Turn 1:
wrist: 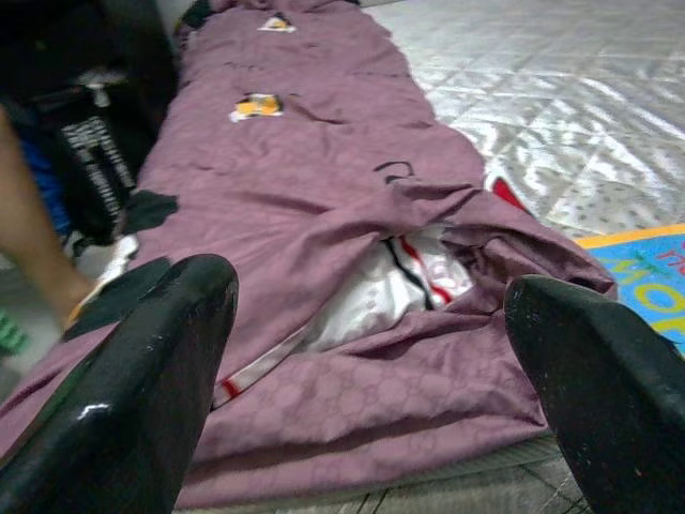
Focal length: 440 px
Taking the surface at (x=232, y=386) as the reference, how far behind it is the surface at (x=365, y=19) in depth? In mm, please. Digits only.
756
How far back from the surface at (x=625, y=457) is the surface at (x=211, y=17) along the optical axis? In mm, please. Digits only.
1101
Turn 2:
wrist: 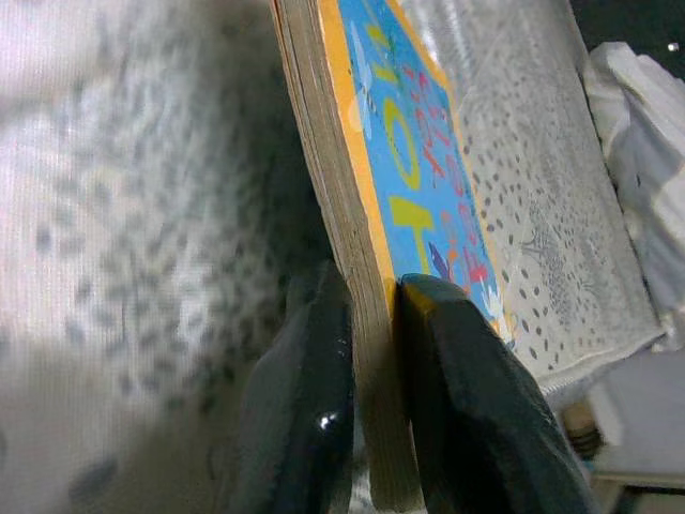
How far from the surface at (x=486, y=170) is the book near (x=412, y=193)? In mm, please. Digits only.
187
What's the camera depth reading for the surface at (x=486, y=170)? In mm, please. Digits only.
304
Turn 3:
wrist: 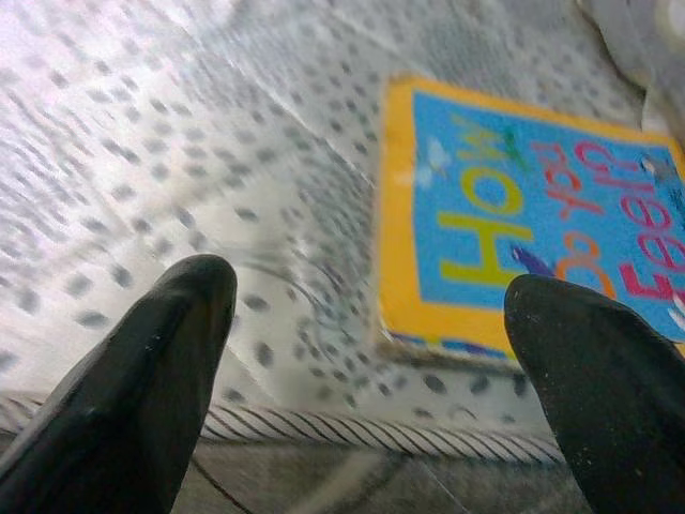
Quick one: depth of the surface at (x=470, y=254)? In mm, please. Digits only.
175
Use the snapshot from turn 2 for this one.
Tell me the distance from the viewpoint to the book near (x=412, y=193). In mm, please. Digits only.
138
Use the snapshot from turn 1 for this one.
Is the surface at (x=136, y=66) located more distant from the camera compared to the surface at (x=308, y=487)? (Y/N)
Y
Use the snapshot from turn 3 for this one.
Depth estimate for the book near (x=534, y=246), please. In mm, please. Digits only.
184
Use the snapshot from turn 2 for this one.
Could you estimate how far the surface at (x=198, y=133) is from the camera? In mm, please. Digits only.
122
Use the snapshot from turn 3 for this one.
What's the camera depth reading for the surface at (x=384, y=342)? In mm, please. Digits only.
149
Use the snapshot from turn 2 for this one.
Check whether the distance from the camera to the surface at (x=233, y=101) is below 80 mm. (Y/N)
N
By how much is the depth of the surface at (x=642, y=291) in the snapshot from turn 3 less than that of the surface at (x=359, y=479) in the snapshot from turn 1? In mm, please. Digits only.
57
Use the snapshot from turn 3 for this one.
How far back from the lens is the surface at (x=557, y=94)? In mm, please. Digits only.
260
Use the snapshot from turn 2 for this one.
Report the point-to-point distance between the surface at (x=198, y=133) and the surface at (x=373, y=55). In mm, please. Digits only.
61
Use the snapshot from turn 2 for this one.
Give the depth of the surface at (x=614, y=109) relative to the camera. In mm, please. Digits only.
863
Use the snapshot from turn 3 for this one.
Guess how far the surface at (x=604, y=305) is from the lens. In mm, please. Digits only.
74
